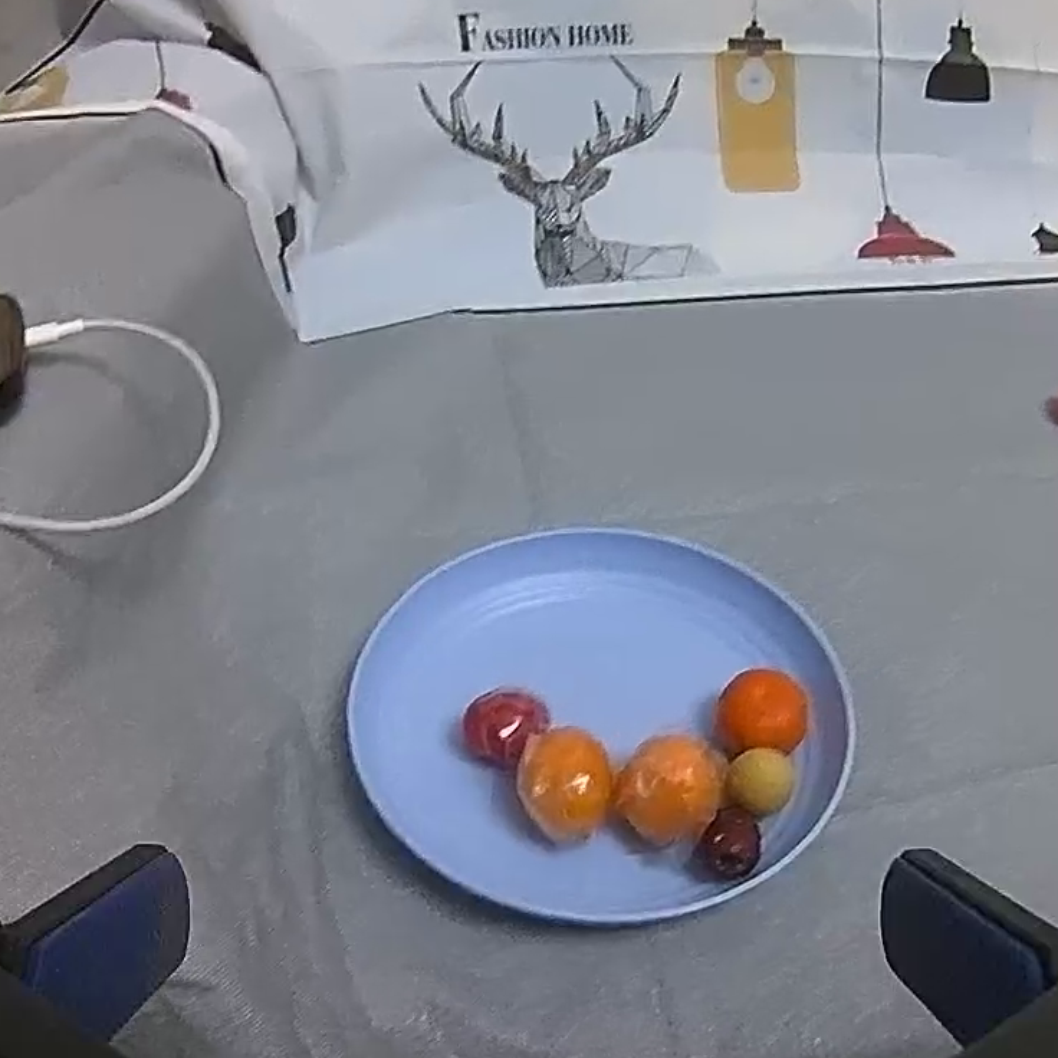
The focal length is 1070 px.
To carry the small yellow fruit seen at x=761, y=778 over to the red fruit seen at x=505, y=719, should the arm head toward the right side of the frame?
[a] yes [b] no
b

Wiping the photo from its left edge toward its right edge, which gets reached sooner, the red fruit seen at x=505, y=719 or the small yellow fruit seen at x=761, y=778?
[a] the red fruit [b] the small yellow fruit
a

